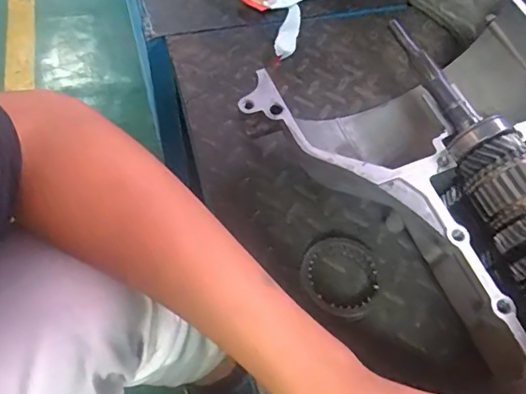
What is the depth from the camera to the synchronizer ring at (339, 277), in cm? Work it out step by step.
Edges: (341, 236), (341, 317)
Physical span across the view ≈ 7.0 cm
Apparent span = 317 − 236 = 81 px
Focal length ≈ 490 px
Depth = focal length × physical span ÷ apparent span = 490 × 7.0 ÷ 81 = 42.3 cm
